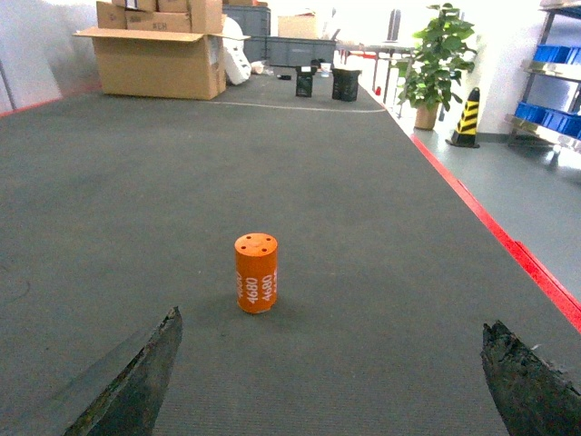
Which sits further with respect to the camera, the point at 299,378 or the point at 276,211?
the point at 276,211

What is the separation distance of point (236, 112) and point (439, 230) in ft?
2.461

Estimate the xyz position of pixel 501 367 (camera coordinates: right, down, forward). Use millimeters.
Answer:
(51, 35, 89)

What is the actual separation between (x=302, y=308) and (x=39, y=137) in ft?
2.818

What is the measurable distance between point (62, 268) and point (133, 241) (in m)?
0.091

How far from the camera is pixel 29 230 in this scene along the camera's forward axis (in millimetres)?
530

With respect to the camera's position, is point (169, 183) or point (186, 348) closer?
point (186, 348)

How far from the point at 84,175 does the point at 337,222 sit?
1.605ft

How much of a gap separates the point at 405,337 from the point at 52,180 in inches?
26.43

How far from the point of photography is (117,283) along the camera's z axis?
428 millimetres

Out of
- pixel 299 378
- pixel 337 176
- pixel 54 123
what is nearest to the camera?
pixel 299 378

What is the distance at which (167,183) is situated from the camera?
0.671 metres

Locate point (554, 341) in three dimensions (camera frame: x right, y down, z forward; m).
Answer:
(0.269, 0.122, 0.375)

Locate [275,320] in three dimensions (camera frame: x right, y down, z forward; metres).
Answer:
(-0.021, 0.099, 0.380)

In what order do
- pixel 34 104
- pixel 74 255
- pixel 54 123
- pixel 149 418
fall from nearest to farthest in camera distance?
pixel 149 418 < pixel 74 255 < pixel 54 123 < pixel 34 104

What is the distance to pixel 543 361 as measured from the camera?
81 millimetres

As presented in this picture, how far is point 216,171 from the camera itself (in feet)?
2.376

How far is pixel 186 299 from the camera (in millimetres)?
406

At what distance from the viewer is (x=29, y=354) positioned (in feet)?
1.121

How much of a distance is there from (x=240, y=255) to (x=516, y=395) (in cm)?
30.0

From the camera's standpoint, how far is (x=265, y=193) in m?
0.656

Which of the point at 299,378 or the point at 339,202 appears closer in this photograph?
the point at 299,378

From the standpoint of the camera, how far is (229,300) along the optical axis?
40.5 cm
